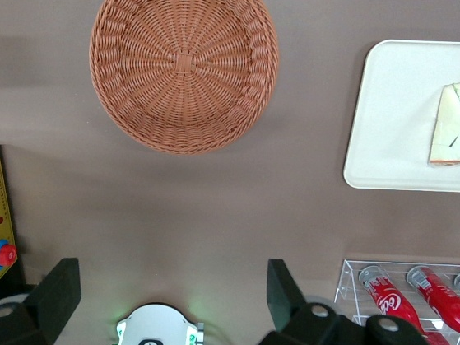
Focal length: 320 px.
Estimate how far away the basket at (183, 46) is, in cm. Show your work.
Actual size ~ 29.0 cm
Edges: (90, 56), (277, 56)
Apparent size = 277 - 90 = 187 px
Distance from the camera = focal length * actual size / apparent size = 320 * 29.0 / 187 = 49.6 cm
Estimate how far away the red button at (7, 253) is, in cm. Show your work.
Actual size ~ 4.0 cm
Edges: (5, 266), (9, 245)
Apparent size = sqrt((9 - 5)**2 + (266 - 245)**2) = 21 px
Distance from the camera = focal length * actual size / apparent size = 320 * 4.0 / 21 = 61.0 cm
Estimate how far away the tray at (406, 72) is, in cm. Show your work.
Actual size ~ 27.3 cm
Edges: (402, 189), (407, 40)
Apparent size = sqrt((407 - 402)**2 + (189 - 40)**2) = 149 px
Distance from the camera = focal length * actual size / apparent size = 320 * 27.3 / 149 = 58.6 cm
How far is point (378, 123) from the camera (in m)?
0.57
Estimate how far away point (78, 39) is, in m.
0.54
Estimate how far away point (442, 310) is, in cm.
58.7
